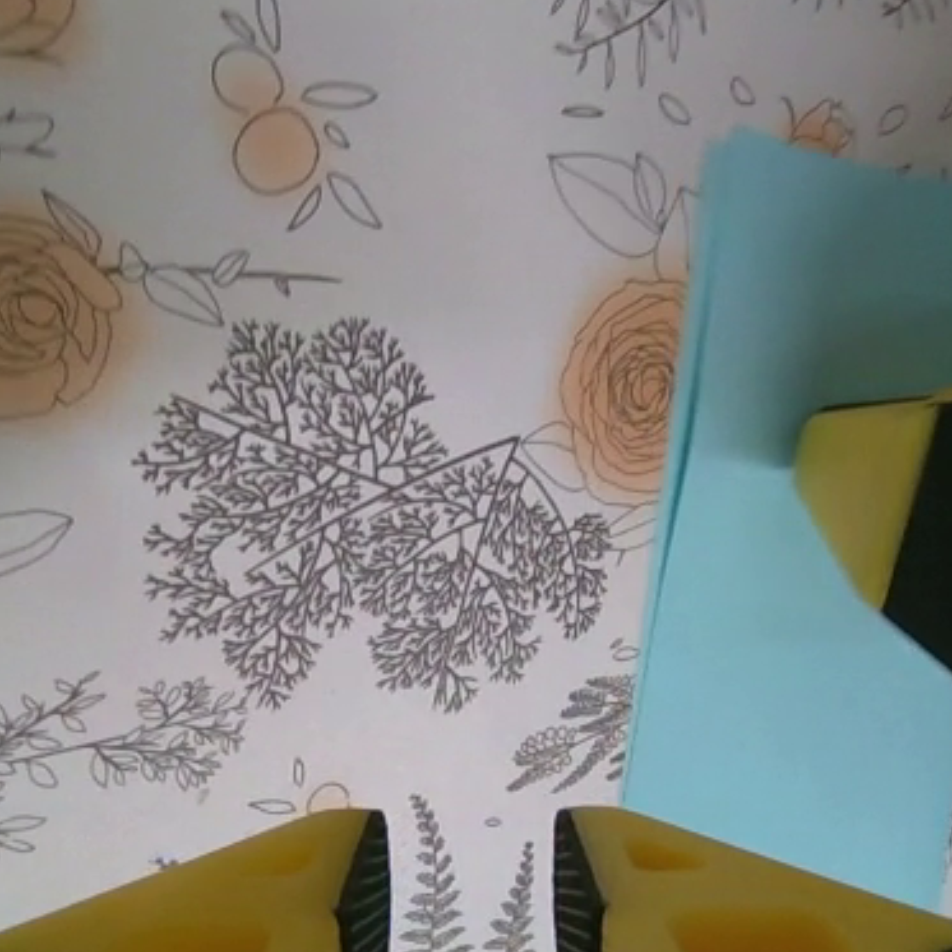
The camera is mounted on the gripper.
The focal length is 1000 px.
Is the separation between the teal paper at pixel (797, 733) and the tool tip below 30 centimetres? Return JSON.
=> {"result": true}
